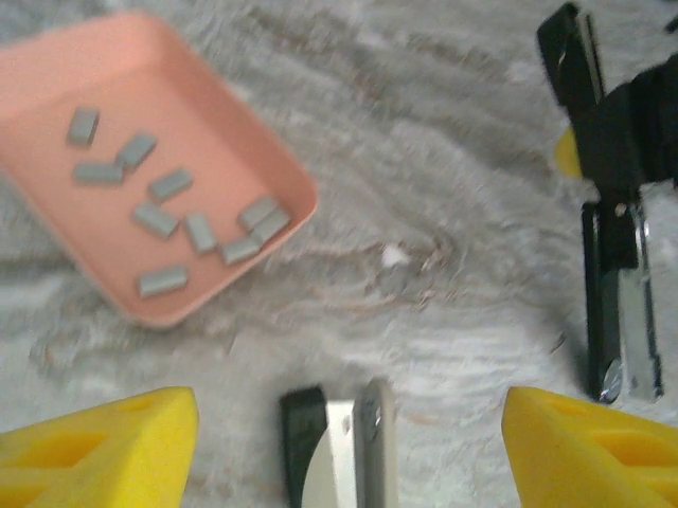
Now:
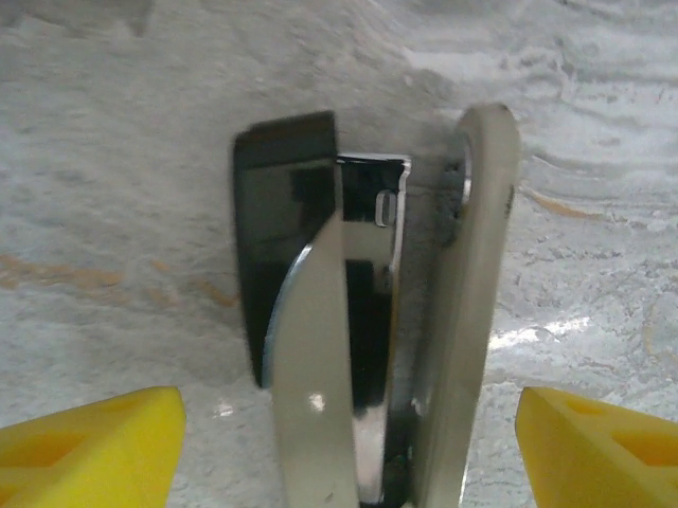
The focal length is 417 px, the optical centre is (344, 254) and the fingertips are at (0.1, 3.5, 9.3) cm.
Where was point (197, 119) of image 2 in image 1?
[252, 391]
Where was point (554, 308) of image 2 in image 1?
[428, 472]
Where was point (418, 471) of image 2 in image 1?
out of view
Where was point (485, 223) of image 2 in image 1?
[387, 427]
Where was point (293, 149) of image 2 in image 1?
[308, 401]
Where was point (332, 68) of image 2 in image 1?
[312, 363]
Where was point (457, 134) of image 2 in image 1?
[368, 389]
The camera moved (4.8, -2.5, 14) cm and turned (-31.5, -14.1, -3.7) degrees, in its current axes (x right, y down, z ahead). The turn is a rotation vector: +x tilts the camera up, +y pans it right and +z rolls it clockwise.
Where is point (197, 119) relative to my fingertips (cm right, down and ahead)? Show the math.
Same point in image 1: (252, 391)
Lens distortion: small
Without the rotation = (252, 391) rotated by (31.5, 14.1, 3.7) degrees = (359, 151)
Disparity in x = 359 − 197 = 162 px
Pixels from centre = 359 − 344 = 15 px
Depth = (focal length × move right − pixels from centre × move ahead) / disparity = (417 × 4.8 − 15 × 14) / 162 = (2001.6 − 210) / 162 = 1791.6 / 162 = 11.1 cm
Right of the camera = (x − centre x) × depth / focal length = (197 − 344) × 11.1 / 417 = -3.9 cm
Down from the camera = (y − centre y) × depth / focal length = (119 − 254) × 11.1 / 417 = -3.6 cm
From the fingertips = (right, down, depth) − fingertips = (-3.9, -3.6, 11.1) − (0.1, 3.5, 9.3) = (-4.0, -7.1, 1.8) cm
Would the fingertips close on that exact spot? no
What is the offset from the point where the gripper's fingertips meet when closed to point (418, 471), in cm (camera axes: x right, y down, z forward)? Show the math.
Same point in image 1: out of view, so can't triangulate
Depth ≈ 10.6 cm
Right of the camera = (x − centre x) × depth / focal length = (418 − 344) × 10.6 / 417 = 1.9 cm
Down from the camera = (y − centre y) × depth / focal length = (471 − 254) × 10.6 / 417 = 5.5 cm
From the fingertips = (right, down, depth) − fingertips = (1.9, 5.5, 10.6) − (0.1, 3.5, 9.3) = (1.8, 2.0, 1.3) cm
Would the fingertips close on that exact spot? no
